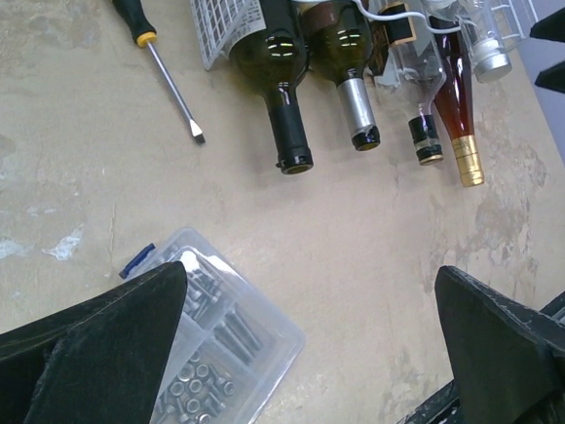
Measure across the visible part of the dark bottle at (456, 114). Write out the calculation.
Real span ≈ 19.3 cm
Endpoints: (447, 34), (464, 185)
Span in pixels = √((464 - 447)² + (185 - 34)²) = 152 px
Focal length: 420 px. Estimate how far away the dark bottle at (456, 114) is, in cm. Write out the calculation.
Depth = focal length × real span / span in pixels = 420 × 19.3 / 152 = 53.3 cm
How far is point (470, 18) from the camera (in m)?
0.408
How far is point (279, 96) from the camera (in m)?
0.372
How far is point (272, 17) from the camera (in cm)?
36.2
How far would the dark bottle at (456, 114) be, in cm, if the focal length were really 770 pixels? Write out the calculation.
Depth = focal length × real span / span in pixels = 770 × 19.3 / 152 = 97.8 cm
